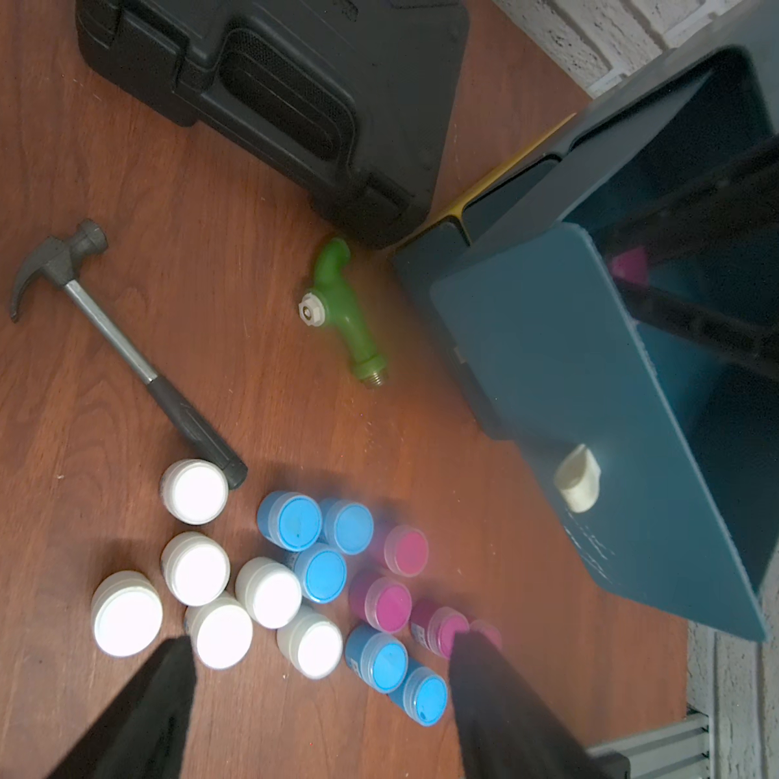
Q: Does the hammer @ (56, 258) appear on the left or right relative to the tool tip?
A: Left
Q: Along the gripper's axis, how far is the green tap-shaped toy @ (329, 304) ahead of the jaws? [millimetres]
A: 247 millimetres
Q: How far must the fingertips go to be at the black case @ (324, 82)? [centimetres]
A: 29 centimetres
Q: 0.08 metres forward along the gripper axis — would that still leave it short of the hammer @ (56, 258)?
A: Yes
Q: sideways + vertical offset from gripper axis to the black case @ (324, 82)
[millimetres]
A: Left: 1 millimetre, up: 131 millimetres
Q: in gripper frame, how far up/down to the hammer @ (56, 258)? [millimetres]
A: Up: 47 millimetres
